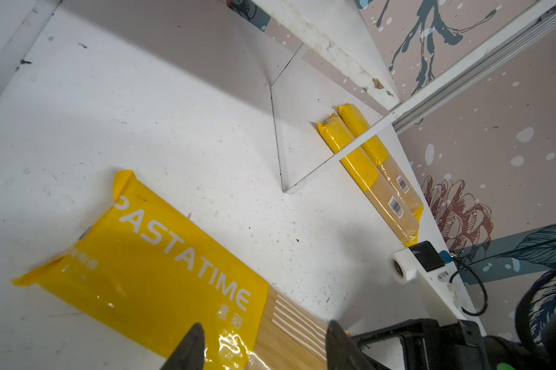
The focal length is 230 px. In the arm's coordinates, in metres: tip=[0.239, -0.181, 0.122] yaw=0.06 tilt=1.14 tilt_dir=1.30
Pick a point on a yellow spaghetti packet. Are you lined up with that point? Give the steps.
Yellow spaghetti packet: at (157, 270)
Going straight down, the gripper lands at: (174, 344)
Gap right in the image ≈ -0.027 m
Gap up in the image ≈ 0.043 m
Image right, in the arm's axes = (cos(yaw), sin(yaw)) = (cos(0.06), sin(0.06)) = (0.998, 0.060)
Image up, in the arm's axes = (-sin(yaw), cos(yaw)) = (-0.060, 0.998)
Move = gap right · image right + gap up · image up = -0.027 · (0.998, 0.060) + 0.043 · (-0.060, 0.998) = (-0.030, 0.041) m
New position = tip + move = (0.239, -0.181) + (-0.030, 0.041) = (0.209, -0.140) m
Distance to move = √((-0.030)² + 0.041²) = 0.051 m
Lined up (within 0.02 m)? 0.051 ≥ 0.02, so no
